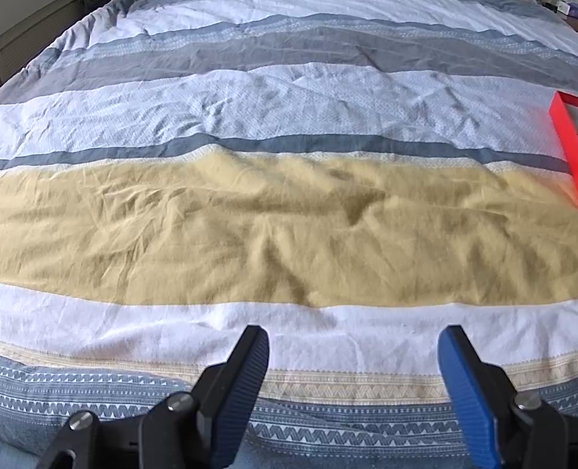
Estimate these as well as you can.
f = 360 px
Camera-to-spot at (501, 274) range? 235 mm
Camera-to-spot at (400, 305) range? 228 mm
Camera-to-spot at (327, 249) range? 262 mm
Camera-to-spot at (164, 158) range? 354 mm
